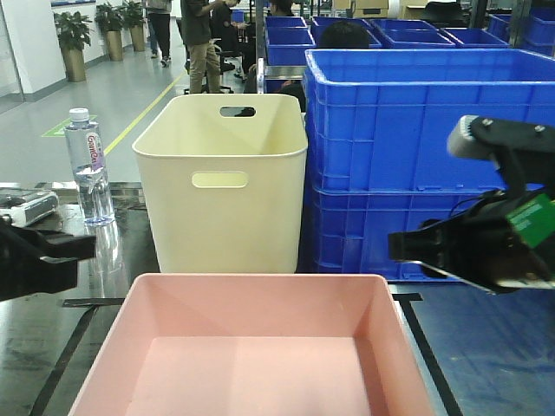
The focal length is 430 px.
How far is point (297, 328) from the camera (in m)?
0.585
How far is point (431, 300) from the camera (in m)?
0.666
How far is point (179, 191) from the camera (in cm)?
59.9
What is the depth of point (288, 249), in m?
0.658
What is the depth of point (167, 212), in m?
0.616
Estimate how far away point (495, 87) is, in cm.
56.5
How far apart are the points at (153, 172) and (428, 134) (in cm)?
38.7
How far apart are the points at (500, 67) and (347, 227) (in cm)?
49.0
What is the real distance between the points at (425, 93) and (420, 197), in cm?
15.2
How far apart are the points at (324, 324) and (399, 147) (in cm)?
26.8
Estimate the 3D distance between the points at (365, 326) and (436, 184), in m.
0.233
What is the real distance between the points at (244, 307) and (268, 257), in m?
0.107
